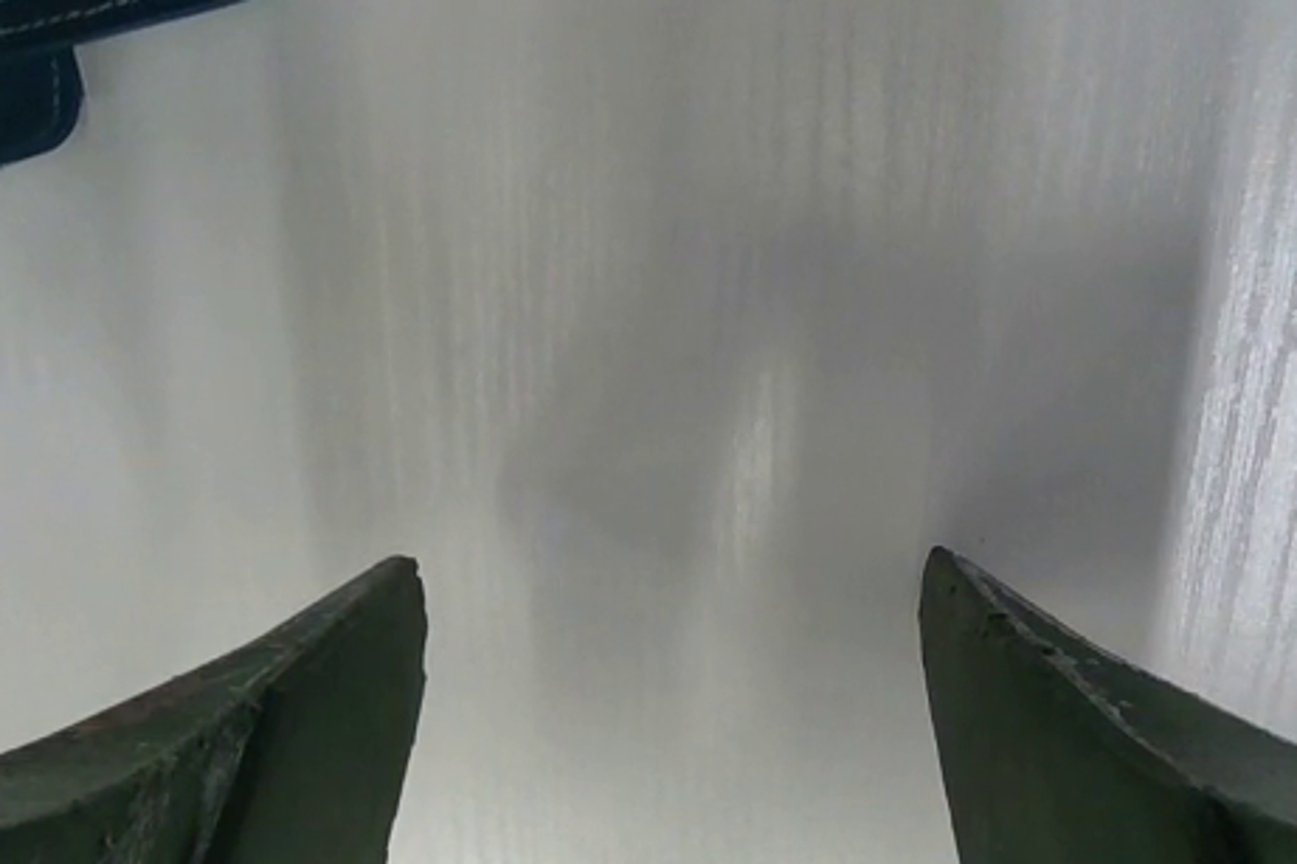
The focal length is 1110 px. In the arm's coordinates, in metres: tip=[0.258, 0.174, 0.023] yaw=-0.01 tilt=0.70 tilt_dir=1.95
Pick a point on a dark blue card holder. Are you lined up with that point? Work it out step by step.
Dark blue card holder: pixel (12, 57)
Where the gripper would land if lowered straight down: (700, 553)
Offset right in the image ~ -0.104 m
Offset up in the image ~ 0.070 m
Image right, in the arm's axes = (cos(yaw), sin(yaw)) = (cos(-0.01), sin(-0.01)) = (1.000, -0.010)
Image up, in the arm's axes = (-sin(yaw), cos(yaw)) = (0.010, 1.000)
Move = offset right * image right + offset up * image up = -0.104 * (1.000, -0.010) + 0.070 * (0.010, 1.000) = (-0.103, 0.071) m
New position = tip + move = (0.258, 0.174) + (-0.103, 0.071) = (0.155, 0.245) m
Length of the move = sqrt((-0.103)**2 + 0.071**2) = 0.125 m
Lined up (within 0.02 m)? 0.125 >= 0.02, so no
